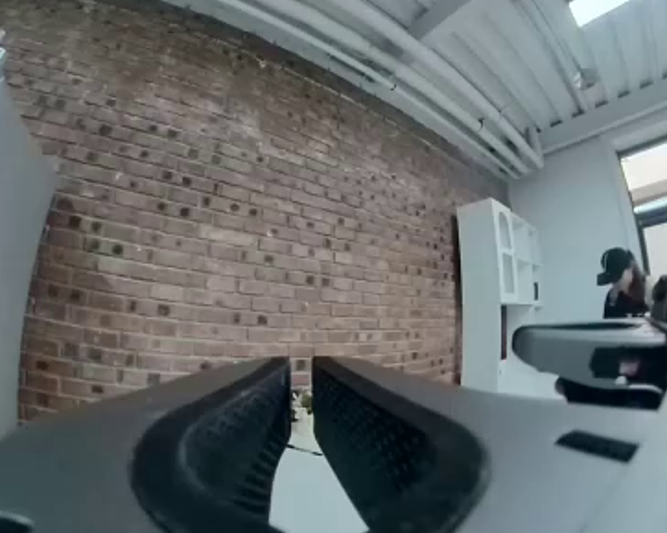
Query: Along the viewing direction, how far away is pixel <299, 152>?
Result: About 121 centimeters.
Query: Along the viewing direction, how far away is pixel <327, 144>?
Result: About 131 centimeters.
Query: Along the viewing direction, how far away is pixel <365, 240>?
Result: About 140 centimeters.
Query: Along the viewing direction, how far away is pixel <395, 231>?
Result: About 154 centimeters.
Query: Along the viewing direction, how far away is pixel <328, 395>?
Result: About 11 centimeters.
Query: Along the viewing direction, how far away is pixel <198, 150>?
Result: About 93 centimeters.
